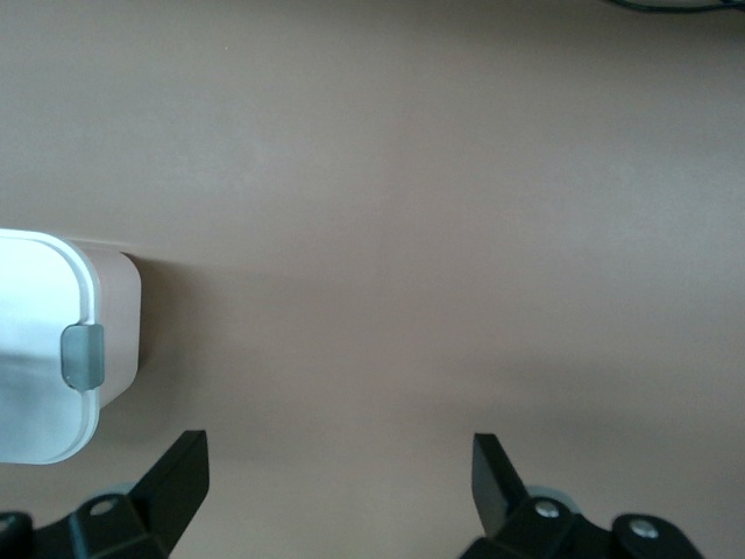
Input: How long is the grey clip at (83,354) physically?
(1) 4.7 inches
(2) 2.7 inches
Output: (2) 2.7 inches
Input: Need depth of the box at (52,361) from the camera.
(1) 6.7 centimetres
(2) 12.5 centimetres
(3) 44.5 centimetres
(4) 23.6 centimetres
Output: (3) 44.5 centimetres
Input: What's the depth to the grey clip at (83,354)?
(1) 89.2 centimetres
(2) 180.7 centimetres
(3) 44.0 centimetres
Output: (3) 44.0 centimetres
